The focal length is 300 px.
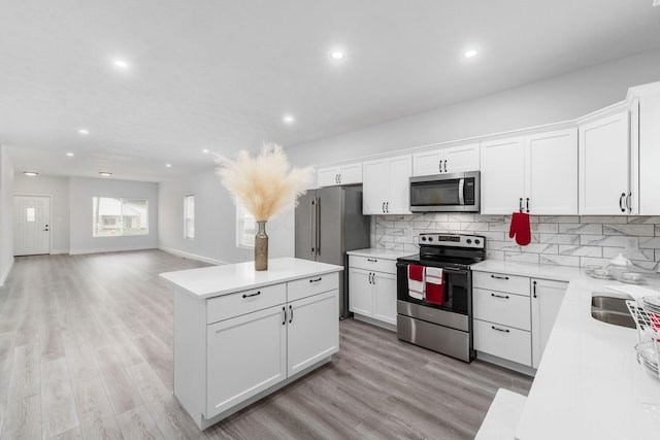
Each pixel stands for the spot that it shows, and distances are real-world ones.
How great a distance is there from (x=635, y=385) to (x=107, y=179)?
42.4 feet

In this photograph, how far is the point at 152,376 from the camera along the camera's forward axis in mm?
2520

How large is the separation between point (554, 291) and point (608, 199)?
0.79 metres

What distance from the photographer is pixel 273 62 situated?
262cm

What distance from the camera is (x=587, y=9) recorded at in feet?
6.39

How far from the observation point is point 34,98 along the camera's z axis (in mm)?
3316

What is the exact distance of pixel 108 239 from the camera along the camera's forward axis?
34.5 ft

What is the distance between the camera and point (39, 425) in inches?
76.1

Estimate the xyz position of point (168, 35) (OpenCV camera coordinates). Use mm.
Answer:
(-1200, -1372, 2227)

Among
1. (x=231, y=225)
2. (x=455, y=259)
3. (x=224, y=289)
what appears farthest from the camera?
(x=231, y=225)

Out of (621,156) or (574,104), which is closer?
(621,156)

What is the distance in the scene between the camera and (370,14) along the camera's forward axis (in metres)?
2.01

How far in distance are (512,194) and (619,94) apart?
1.12m

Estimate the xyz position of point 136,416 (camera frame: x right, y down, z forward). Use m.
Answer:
(-1.31, 1.33, 2.03)

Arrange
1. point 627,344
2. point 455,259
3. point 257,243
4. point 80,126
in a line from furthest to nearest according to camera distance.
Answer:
point 80,126
point 455,259
point 257,243
point 627,344

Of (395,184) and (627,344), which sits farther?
(395,184)

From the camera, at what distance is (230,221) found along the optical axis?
7.31 meters

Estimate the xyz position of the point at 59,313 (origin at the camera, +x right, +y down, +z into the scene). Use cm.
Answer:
(-368, 128, 407)

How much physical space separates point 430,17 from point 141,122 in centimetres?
393

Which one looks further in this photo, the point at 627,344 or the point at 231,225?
the point at 231,225

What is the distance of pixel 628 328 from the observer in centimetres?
124

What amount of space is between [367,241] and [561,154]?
2.37m

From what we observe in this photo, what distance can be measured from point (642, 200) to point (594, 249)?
83 cm
